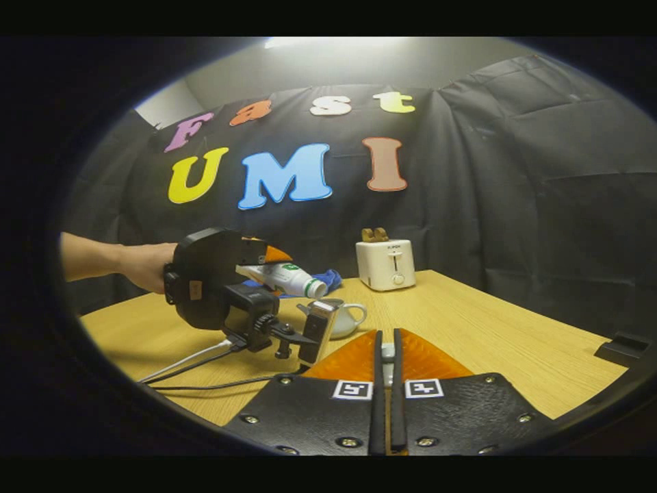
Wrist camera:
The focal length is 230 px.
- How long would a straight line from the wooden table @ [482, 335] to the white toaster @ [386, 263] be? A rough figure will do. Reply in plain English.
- It comes to 340 mm.
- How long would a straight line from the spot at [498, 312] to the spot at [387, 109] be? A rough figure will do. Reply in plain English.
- It comes to 940 mm.
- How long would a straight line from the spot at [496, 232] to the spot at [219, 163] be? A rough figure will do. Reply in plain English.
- It comes to 1110 mm.
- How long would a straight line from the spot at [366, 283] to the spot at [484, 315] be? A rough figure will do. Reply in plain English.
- It comes to 366 mm.
